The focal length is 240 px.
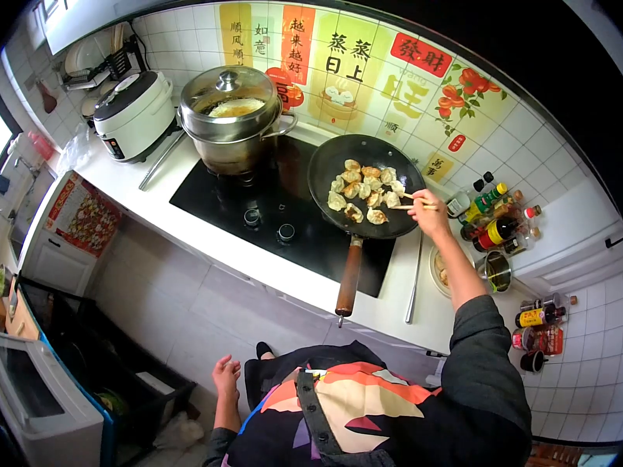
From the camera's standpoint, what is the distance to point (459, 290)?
0.38 meters

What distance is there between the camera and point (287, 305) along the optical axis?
1172 millimetres

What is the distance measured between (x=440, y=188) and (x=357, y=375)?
72.1 cm

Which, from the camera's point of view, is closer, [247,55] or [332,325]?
[247,55]

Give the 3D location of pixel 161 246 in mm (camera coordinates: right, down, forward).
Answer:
(-967, 76, 1326)

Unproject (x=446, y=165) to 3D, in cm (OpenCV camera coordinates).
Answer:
(44.2, -22.8, 67.7)

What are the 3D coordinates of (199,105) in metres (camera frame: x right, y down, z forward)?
(-0.335, -0.387, 0.587)

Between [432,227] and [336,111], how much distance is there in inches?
19.04

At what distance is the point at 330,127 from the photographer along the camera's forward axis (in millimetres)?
765

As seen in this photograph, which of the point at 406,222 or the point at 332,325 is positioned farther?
the point at 332,325

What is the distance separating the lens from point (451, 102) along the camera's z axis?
0.48 m

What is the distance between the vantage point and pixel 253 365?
26.97 inches

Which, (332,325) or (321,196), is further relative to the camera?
(332,325)

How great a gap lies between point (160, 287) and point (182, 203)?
825 mm

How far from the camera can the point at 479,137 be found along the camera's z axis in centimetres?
51.6

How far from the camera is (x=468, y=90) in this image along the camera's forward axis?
42.1cm

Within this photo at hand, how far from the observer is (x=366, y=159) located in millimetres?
696

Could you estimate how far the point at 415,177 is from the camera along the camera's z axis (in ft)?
2.02

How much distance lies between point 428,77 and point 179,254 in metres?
1.42

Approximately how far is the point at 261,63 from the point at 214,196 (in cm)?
52.8

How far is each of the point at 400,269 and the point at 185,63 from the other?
1087 millimetres
